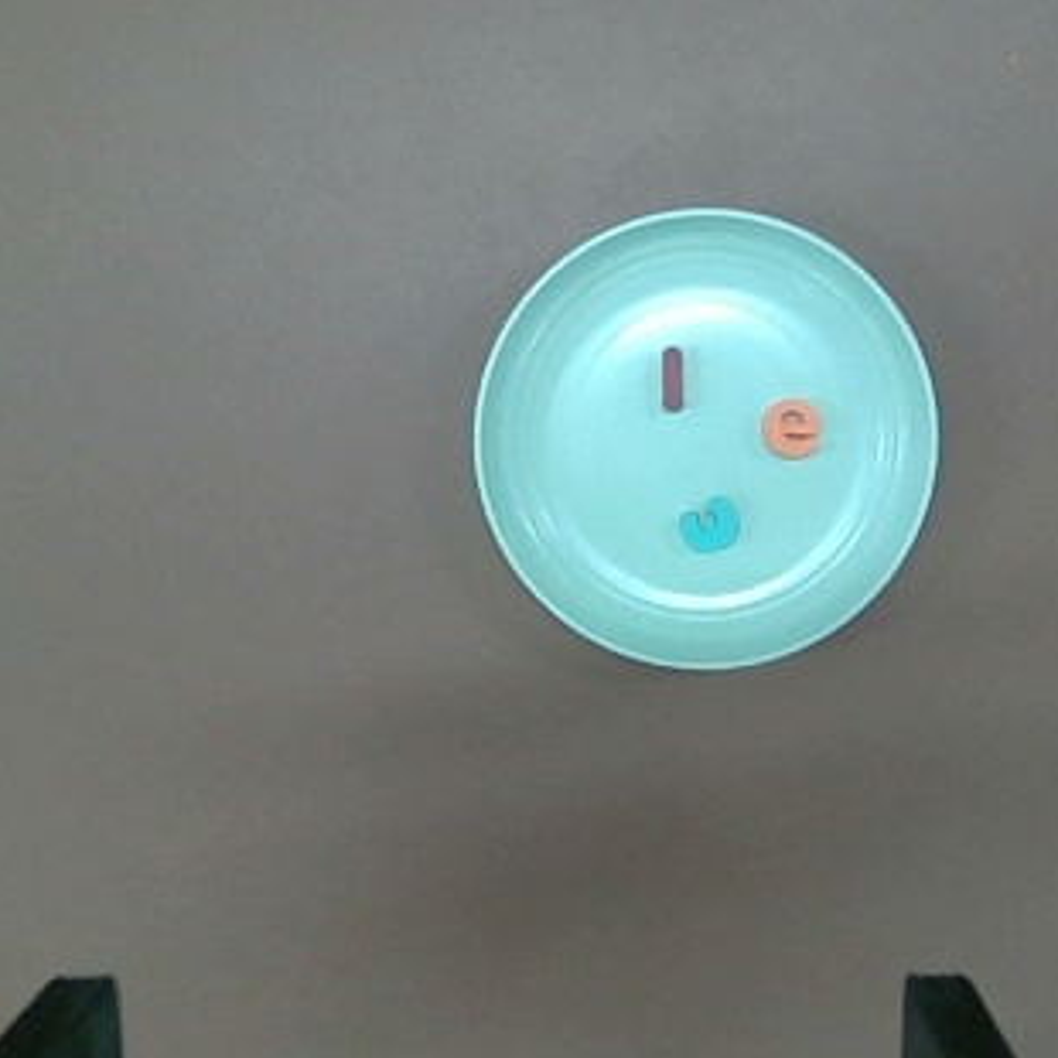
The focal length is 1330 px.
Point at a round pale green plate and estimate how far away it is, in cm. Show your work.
Pixel: (602, 479)
Opposite edges: (476, 438), (936, 438)
Span in the image = 936 - 476 = 460 px
True span ≈ 19.7 cm
Depth = focal length · true span / span in the image = 1330 · 19.7 / 460 = 57.0 cm
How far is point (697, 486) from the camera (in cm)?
58.5
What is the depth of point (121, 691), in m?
0.61
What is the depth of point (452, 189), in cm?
58.1
